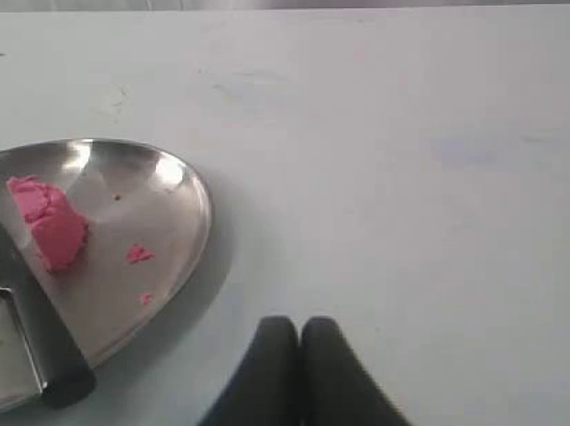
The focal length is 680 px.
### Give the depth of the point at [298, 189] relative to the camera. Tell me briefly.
48 cm, roughly.

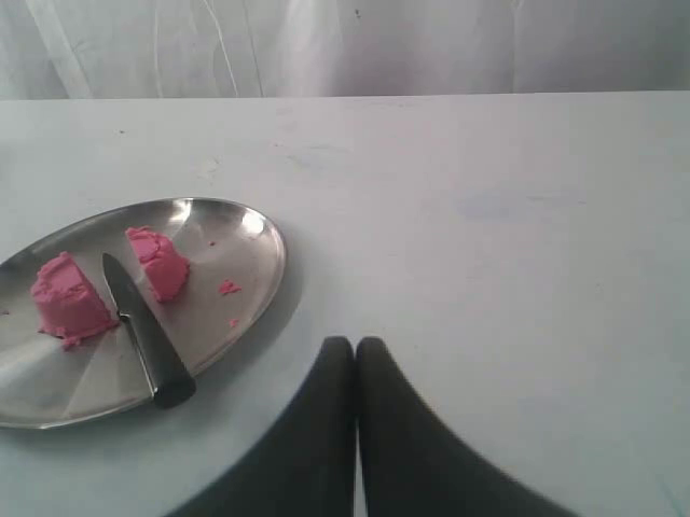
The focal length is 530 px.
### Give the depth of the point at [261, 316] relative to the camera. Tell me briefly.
39 cm, roughly.

